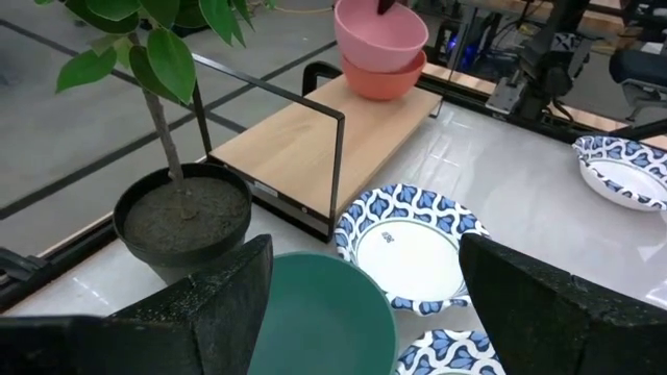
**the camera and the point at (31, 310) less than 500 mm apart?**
Yes.

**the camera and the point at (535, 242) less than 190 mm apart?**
No.

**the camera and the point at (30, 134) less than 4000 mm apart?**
Yes.

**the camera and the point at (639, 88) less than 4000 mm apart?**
Yes.

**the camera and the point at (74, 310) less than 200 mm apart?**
No.

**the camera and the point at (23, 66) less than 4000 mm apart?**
Yes.

